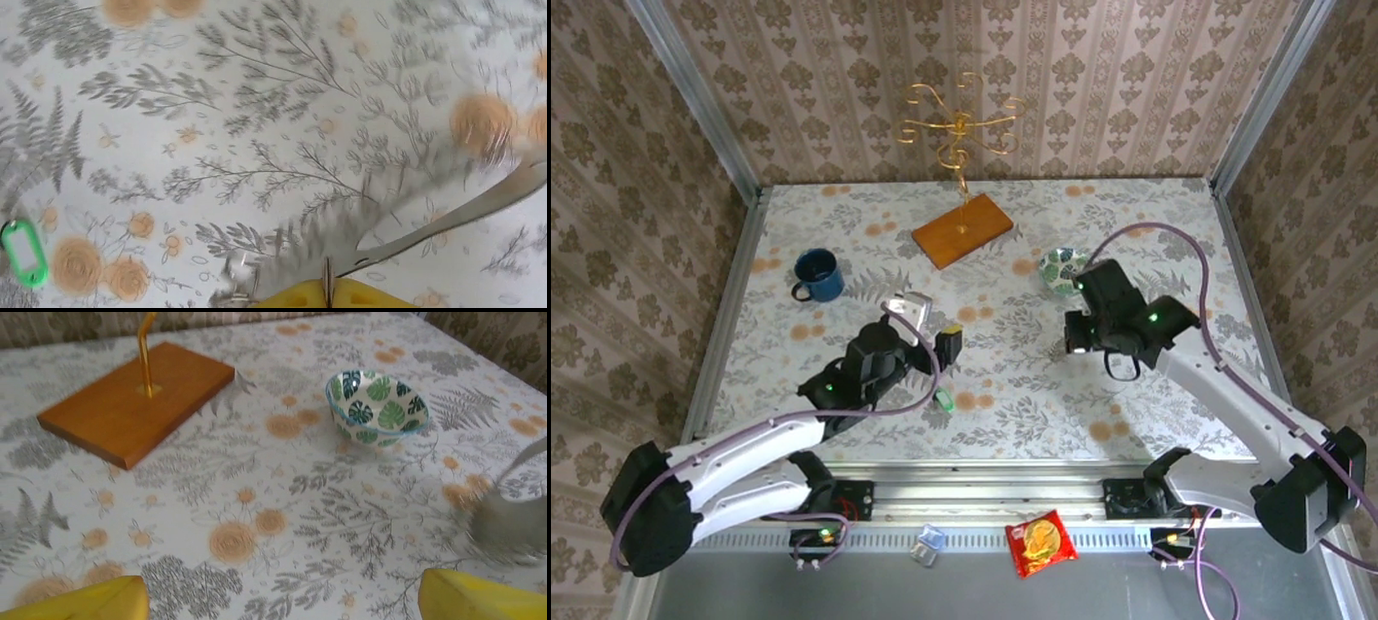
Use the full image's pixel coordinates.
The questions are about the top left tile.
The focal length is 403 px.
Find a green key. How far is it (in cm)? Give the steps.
Location: (23, 253)
Endpoints: (12, 221), (36, 286)
Span in pixels = sqrt((36 - 12)**2 + (286 - 221)**2) = 69 px
Physical span ~ 4.9 cm
Distance = focal length * physical span / span in pixels = 403 * 4.9 / 69 = 28.6 cm
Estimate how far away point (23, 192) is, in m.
0.29
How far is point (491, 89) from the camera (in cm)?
24.7
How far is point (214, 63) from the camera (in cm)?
27.7
